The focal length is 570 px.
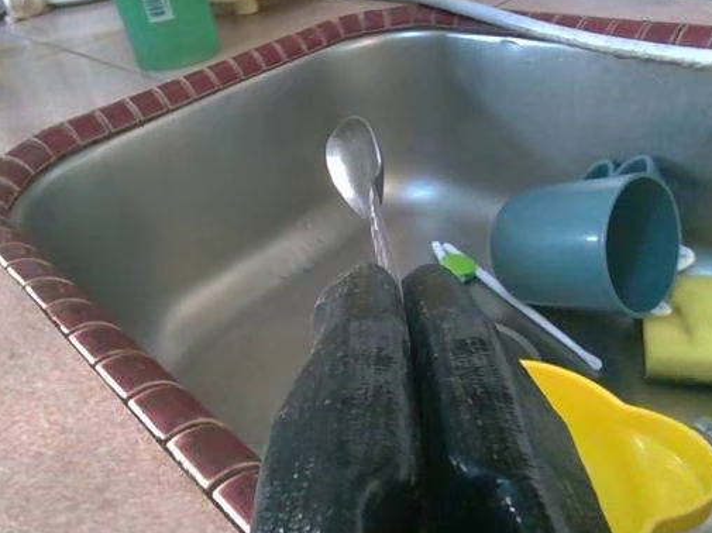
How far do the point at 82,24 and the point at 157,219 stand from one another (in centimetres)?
30.6

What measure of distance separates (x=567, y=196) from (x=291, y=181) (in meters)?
0.207

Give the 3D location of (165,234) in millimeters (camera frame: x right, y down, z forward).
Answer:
(-124, -21, 371)

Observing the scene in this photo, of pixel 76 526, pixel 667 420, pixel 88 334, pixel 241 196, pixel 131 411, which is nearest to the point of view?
pixel 76 526

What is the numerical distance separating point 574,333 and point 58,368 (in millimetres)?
289

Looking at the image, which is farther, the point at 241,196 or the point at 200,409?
the point at 241,196

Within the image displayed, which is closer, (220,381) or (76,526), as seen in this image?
(76,526)

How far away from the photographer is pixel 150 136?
349 millimetres

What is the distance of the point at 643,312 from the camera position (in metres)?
0.314

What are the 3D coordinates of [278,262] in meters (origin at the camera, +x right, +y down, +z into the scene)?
(-0.059, -0.003, 0.436)

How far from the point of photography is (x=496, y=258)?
0.360m

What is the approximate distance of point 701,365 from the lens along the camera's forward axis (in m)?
0.302

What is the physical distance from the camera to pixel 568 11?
14.62 inches

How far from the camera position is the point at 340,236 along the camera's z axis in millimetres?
465

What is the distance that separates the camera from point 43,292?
0.637 feet

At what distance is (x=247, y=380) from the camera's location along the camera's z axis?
14.14 inches

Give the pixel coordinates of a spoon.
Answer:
(360, 178)

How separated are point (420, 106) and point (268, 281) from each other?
0.179 metres
